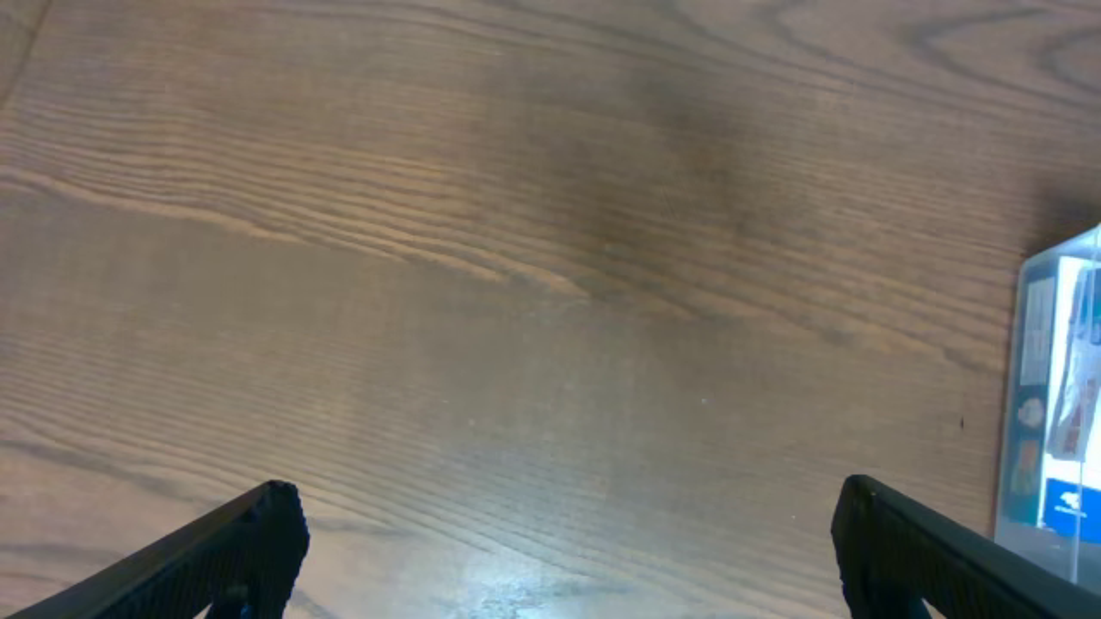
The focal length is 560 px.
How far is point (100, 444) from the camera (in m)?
0.397
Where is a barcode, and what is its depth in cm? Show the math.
Location: (1041, 289)
Opposite edges: (1033, 385), (1041, 280)
Size in the image = sqrt((1041 - 1033)^2 + (385 - 280)^2) = 105 px
Actual size ≈ 6.9 cm
Depth = focal length * actual size / size in the image = 560 * 6.9 / 105 = 36.8 cm
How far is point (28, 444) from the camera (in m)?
0.400
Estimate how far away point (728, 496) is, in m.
0.363
